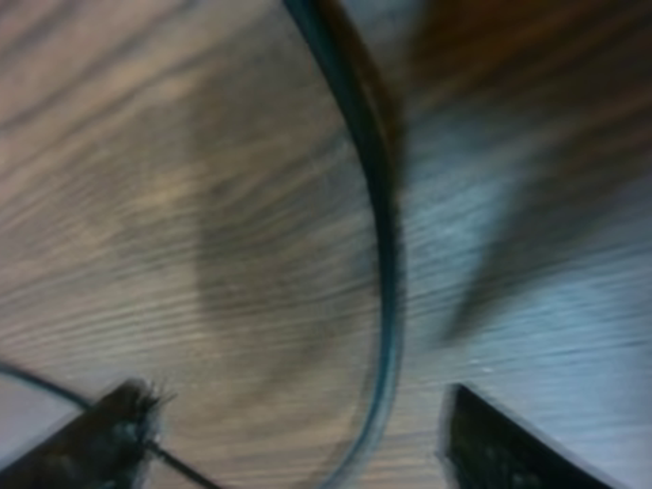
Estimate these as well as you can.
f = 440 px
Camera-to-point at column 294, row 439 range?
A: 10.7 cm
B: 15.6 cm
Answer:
B
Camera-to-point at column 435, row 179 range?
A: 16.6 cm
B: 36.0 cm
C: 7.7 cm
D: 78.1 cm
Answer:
C
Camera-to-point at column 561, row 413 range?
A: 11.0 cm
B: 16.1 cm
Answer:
A
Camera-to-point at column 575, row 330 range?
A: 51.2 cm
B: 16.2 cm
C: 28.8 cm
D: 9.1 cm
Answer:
D
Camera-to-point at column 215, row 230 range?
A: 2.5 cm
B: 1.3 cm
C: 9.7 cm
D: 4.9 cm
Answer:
C
